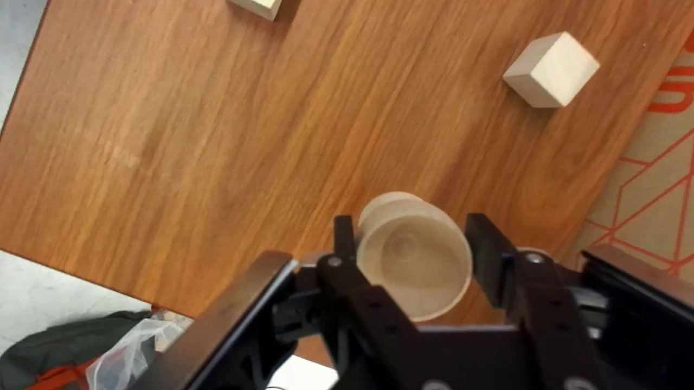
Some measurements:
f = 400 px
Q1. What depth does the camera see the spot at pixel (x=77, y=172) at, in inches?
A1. 8.5 inches.

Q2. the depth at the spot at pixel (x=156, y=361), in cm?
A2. 8.3 centimetres.

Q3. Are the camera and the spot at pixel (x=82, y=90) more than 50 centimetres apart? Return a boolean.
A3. False

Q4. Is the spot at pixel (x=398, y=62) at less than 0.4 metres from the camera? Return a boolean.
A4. True

